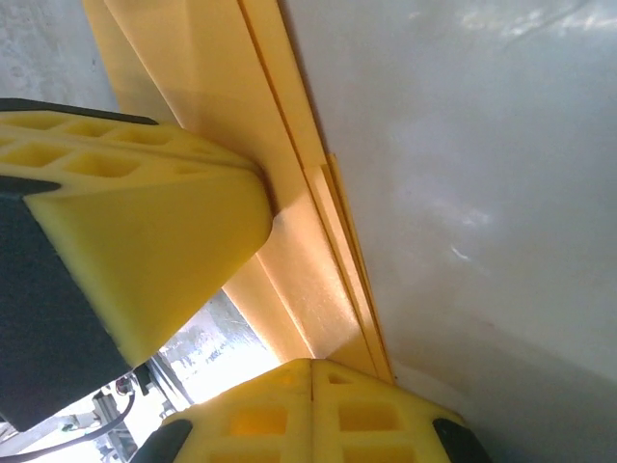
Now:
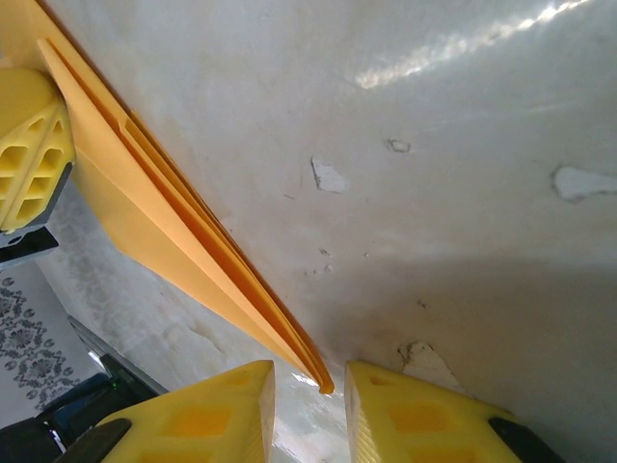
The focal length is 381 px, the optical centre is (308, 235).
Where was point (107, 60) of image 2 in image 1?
[341, 48]
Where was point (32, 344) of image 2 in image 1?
out of view
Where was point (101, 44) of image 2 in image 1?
[346, 18]
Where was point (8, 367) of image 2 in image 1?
out of view
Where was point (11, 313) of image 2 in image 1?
out of view
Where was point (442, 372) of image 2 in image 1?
moved
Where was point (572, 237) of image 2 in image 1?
out of view
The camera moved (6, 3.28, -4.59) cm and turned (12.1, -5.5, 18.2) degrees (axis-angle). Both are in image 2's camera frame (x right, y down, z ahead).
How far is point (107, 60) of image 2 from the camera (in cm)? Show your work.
In image 1: (341, 48)
Lens distortion: small
Corrected for the turn = (341, 48) rotated by (-12.1, 5.5, -18.2) degrees = (330, 131)
Parallax in x = 330 − 107 = 223 px
Pixels from centre = 330 − 308 = 22 px
Depth = (focal length × move right − pixels from centre × move ahead) / parallax = (381 × 6 − 22 × (-4.59)) / 223 = (2286 − (-100.98)) / 223 = 2386.98 / 223 = 10.7 cm
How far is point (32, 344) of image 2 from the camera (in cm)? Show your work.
In image 1: out of view, so can't triangulate
Depth ≈ 60.3 cm
